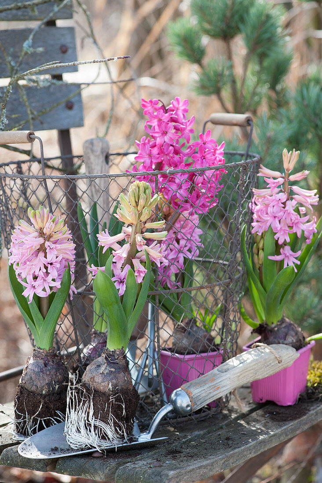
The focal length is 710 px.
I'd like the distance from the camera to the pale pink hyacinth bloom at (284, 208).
Its depth is about 76 centimeters.
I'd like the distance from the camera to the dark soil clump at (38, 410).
Its depth is about 72 centimeters.
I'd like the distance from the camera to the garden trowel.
Its depth is about 69 centimeters.
